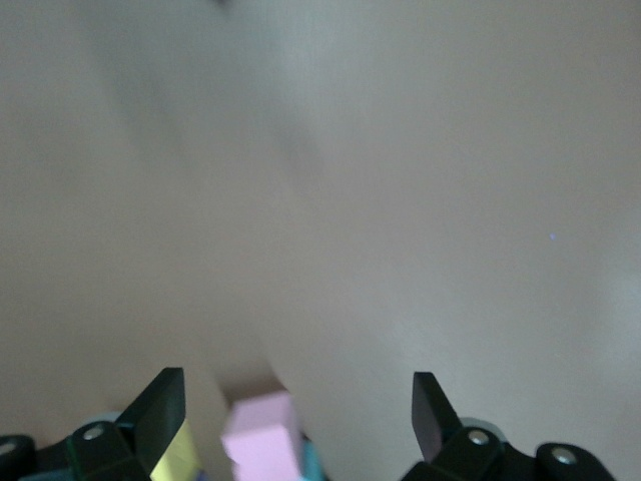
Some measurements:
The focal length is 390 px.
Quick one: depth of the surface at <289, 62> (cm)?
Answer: 38 cm
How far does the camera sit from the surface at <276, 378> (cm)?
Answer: 42 cm
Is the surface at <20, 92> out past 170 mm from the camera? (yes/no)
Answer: yes
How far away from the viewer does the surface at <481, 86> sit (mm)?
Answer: 377 mm
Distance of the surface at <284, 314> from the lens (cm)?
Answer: 41 cm
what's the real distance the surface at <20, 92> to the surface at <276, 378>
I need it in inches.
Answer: 15 in
